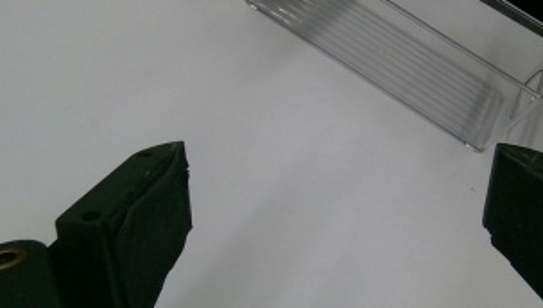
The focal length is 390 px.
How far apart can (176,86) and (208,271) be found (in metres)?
0.138

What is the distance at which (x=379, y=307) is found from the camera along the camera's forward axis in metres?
0.227

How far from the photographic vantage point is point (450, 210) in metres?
0.276

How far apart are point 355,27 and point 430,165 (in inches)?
6.14

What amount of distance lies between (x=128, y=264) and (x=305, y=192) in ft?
0.642

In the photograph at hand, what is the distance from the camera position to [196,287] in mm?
217

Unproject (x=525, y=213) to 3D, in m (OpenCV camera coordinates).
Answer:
(0.058, 0.014, 0.083)

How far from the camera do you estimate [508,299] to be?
24.4 centimetres

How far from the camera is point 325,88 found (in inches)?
12.59

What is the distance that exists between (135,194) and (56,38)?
0.266m

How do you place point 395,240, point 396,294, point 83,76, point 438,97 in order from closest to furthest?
point 396,294 < point 395,240 < point 83,76 < point 438,97

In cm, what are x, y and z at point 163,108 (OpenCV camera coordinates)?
(-7.3, -3.1, 27.8)

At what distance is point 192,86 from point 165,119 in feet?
0.116

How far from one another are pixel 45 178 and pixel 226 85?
133mm

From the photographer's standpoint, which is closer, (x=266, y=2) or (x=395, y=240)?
(x=395, y=240)

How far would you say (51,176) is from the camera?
0.778 ft

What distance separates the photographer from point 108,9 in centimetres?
32.0

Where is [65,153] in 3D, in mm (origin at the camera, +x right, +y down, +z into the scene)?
(-122, 0, 247)

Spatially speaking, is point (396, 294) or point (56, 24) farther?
point (56, 24)

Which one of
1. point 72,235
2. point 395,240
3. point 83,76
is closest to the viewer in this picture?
point 72,235

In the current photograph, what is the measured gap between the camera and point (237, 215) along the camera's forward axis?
24.4 centimetres

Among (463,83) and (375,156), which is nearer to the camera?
(375,156)

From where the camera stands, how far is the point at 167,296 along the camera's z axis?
0.212 metres
